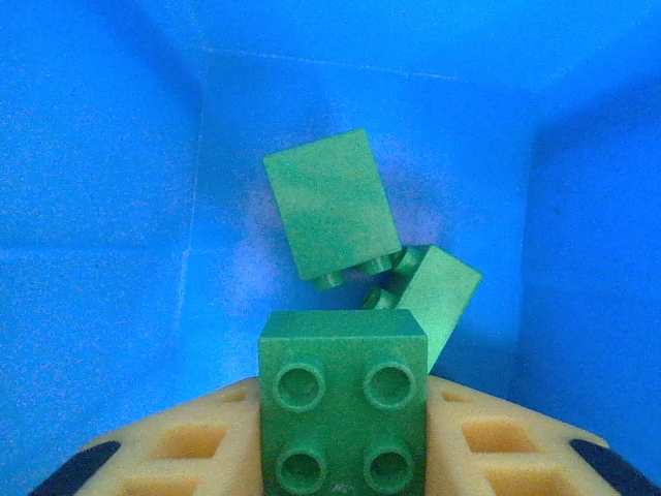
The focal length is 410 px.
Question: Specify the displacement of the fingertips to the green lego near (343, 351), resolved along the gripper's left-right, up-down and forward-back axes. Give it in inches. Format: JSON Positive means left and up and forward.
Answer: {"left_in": 0.0, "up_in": 0.9, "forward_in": -0.4}

